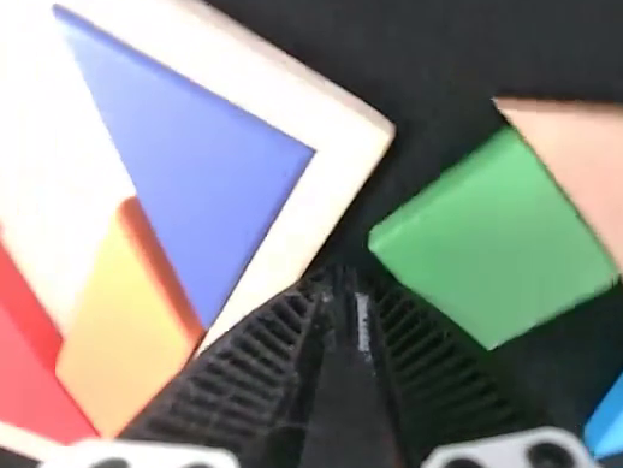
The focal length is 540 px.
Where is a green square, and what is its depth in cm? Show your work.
Location: (491, 244)
Edge pixels: (436, 180), (544, 321)
Span in pixels = sqrt((544 - 436)^2 + (321 - 180)^2) = 178 px
Physical span ≈ 3.9 cm
Distance = focal length * physical span / span in pixels = 540 * 3.9 / 178 = 11.8 cm
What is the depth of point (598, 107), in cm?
10.2
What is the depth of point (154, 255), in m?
0.116
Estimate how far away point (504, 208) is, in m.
0.107
